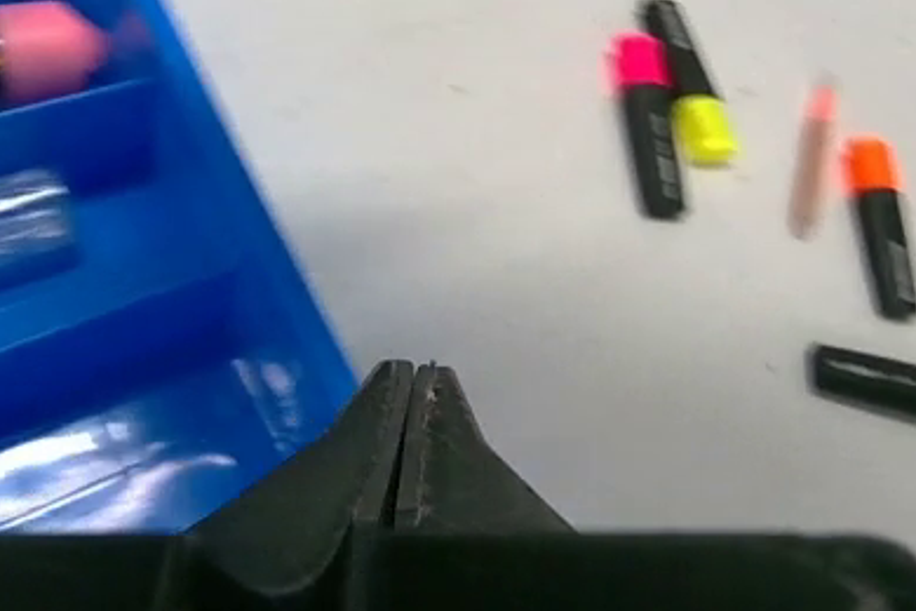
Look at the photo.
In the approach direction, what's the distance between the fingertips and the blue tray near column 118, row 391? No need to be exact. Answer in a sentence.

Ignoring sideways offset, the blue tray near column 118, row 391 is ahead of the fingertips along the gripper's axis by 10 centimetres.

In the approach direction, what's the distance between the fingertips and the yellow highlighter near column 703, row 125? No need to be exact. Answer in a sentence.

Ignoring sideways offset, the yellow highlighter near column 703, row 125 is ahead of the fingertips along the gripper's axis by 29 centimetres.

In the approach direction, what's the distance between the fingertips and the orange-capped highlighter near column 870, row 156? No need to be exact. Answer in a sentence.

Ignoring sideways offset, the orange-capped highlighter near column 870, row 156 is ahead of the fingertips along the gripper's axis by 30 centimetres.

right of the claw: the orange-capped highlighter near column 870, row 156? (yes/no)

Yes

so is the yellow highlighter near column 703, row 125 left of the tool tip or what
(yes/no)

No

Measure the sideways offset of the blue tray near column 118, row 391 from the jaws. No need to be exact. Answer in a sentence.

I need to move sideways to line up with the blue tray near column 118, row 391, and the move is 12 centimetres to the left.

